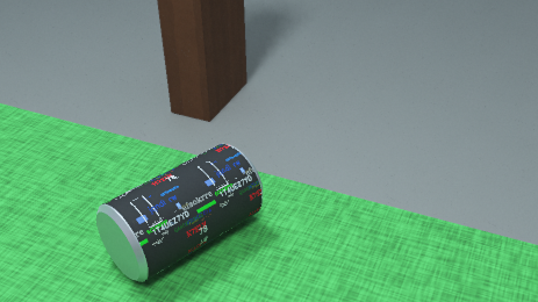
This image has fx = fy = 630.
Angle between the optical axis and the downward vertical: 55°
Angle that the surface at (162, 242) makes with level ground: 69°
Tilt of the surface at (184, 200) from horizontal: 35°
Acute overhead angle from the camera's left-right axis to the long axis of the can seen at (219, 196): 43°
